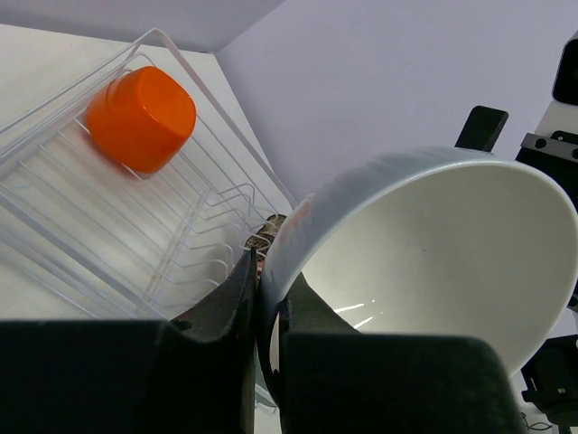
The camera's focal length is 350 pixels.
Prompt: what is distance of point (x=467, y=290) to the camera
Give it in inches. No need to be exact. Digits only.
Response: 6

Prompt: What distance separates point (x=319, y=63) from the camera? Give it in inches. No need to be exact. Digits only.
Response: 29

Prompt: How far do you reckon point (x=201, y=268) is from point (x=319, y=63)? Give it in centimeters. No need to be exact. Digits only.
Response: 49

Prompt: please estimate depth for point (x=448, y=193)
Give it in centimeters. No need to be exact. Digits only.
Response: 15

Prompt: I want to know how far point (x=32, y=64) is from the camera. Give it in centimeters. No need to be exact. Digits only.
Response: 40

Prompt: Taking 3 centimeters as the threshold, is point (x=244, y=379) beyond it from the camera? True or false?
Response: true

